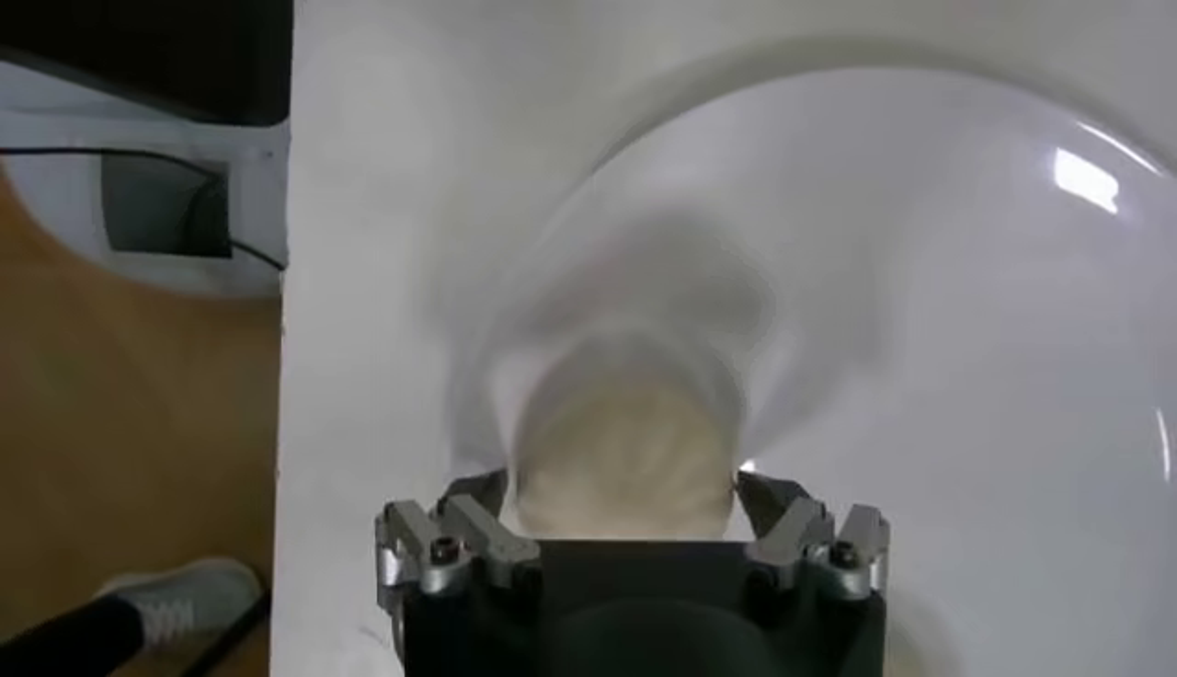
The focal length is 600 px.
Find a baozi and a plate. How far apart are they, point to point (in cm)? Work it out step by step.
Baozi: at (626, 444), depth ≈ 23.1 cm
Plate: at (957, 368), depth ≈ 23.4 cm
Offset in the image plane ≈ 13.3 cm
Depth offset = 23.4 - 23.1 = 0.3 cm
Straight-line distance = √(offset in the image plane² + depth offset²) = √(13.3² + 0.3²) = 13.3 cm
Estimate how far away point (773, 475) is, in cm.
23.8
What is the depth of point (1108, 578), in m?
0.236
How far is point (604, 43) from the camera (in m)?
0.237
